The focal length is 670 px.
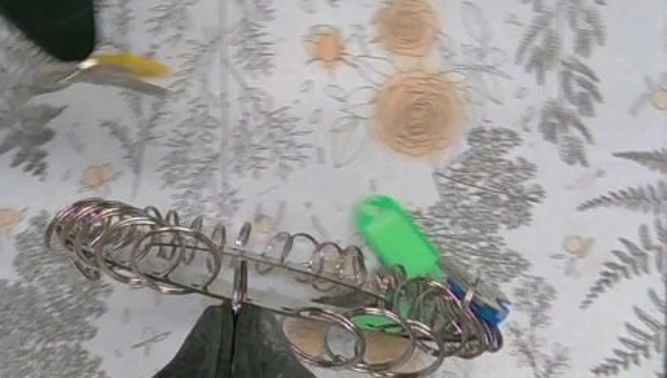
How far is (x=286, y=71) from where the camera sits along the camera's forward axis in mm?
328

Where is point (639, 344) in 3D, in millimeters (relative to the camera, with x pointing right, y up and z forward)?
(131, -68, 298)

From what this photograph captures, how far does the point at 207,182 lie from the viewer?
325 millimetres

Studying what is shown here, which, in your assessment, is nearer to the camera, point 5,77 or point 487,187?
point 487,187

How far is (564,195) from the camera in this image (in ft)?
1.01

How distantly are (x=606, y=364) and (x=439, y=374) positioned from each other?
71 mm

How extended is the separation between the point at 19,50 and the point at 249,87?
0.13 metres

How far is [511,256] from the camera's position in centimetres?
30.7

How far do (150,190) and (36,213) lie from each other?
0.212ft

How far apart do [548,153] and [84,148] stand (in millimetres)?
225

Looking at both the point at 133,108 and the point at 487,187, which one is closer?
the point at 487,187

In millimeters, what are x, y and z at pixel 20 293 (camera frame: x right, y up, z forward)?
(-164, -55, 328)

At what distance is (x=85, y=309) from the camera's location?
0.32 m

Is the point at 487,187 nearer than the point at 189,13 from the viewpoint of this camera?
Yes

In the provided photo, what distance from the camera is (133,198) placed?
0.33m

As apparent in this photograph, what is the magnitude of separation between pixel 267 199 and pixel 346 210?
38mm

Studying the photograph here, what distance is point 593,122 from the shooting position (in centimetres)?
31.1

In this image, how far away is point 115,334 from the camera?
0.32 metres

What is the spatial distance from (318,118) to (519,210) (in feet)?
0.33

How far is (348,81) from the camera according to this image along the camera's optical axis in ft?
1.06

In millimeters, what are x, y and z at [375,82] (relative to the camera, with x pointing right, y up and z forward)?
(19, 50, 323)
